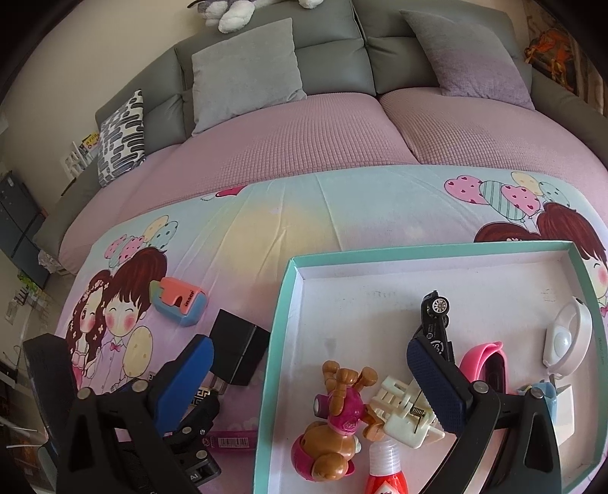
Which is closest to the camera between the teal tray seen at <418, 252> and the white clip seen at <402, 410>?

The white clip sits closer.

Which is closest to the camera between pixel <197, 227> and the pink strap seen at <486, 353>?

The pink strap seen at <486, 353> sits closer.

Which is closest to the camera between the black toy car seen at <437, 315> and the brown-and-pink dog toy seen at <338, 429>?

The brown-and-pink dog toy sits closer.

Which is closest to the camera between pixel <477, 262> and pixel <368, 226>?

Pixel <477, 262> sits closer.

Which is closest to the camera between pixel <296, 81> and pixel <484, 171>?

Pixel <484, 171> sits closer.

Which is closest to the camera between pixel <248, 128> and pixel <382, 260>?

Pixel <382, 260> sits closer.

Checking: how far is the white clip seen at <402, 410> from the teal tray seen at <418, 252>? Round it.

I get 5 in.

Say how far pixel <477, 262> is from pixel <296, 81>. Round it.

Roughly 28 in.

